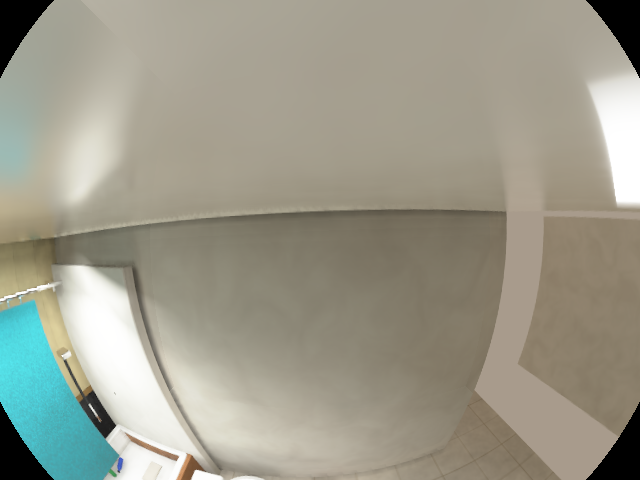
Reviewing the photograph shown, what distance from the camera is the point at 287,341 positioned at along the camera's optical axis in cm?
114.0

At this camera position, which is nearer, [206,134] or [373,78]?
[373,78]

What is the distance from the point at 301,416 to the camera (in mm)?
1200

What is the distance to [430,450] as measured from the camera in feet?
4.494

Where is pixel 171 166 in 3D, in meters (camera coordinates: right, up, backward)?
(-0.127, 0.063, -0.147)

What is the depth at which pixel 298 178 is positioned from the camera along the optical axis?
26.0 cm

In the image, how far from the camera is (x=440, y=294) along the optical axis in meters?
1.174

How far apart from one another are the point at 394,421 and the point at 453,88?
2.042 metres

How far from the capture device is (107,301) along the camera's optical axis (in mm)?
922

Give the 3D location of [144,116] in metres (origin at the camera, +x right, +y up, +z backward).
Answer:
(-0.082, 0.058, -0.065)

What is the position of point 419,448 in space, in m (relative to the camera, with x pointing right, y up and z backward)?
(1.056, -2.213, -1.344)

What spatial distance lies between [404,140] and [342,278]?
1034mm

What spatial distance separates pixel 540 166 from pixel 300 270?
1.060 m

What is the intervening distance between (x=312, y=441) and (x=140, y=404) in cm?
152.4

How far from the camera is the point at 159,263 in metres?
1.058

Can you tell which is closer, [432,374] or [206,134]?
[206,134]

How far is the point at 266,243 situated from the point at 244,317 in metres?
0.446

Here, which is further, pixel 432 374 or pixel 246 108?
pixel 432 374

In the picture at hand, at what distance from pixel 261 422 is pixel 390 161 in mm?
1848

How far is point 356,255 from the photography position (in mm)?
1121

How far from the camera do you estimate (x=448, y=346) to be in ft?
3.995

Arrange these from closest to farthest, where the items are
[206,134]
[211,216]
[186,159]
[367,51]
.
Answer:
[367,51] → [206,134] → [186,159] → [211,216]

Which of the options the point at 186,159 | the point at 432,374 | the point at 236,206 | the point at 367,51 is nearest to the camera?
the point at 367,51
